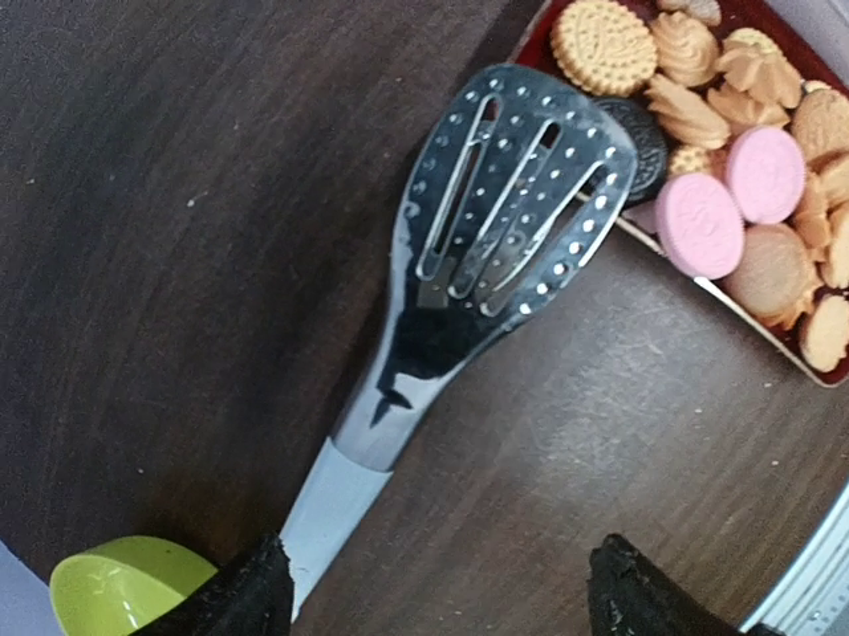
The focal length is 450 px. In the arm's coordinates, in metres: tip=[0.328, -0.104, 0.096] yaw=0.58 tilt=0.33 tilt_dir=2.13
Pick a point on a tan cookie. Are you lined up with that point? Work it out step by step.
Tan cookie: at (602, 45)
Where the gripper would land: (439, 437)
Error right in the image: about 0.067 m
Error up in the image: about 0.166 m
Image right, in the arm's axes = (cos(yaw), sin(yaw)) = (cos(0.58), sin(0.58)) = (0.836, 0.548)
Image up, in the arm's axes = (-sin(yaw), cos(yaw)) = (-0.548, 0.836)
Move = error right * image right + error up * image up = 0.067 * (0.836, 0.548) + 0.166 * (-0.548, 0.836) = (-0.035, 0.175) m
New position = tip + move = (0.328, -0.104) + (-0.035, 0.175) = (0.293, 0.071) m
Distance to move = sqrt((-0.035)^2 + 0.175^2) = 0.178 m
Lined up (within 0.02 m)? 0.178 >= 0.02, so no
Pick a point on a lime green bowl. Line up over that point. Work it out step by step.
Lime green bowl: at (110, 588)
Where the gripper would land: (439, 437)
Error right in the image: about -0.170 m
Error up in the image: about -0.087 m
Image right, in the arm's axes = (cos(yaw), sin(yaw)) = (cos(0.58), sin(0.58)) = (0.836, 0.548)
Image up, in the arm's axes = (-sin(yaw), cos(yaw)) = (-0.548, 0.836)
Move = error right * image right + error up * image up = -0.170 * (0.836, 0.548) + (-0.087) * (-0.548, 0.836) = (-0.094, -0.166) m
New position = tip + move = (0.328, -0.104) + (-0.094, -0.166) = (0.234, -0.270) m
Distance to move = sqrt((-0.094)^2 + (-0.166)^2) = 0.191 m
Already lined up (within 0.02 m)? 0.191 >= 0.02, so no
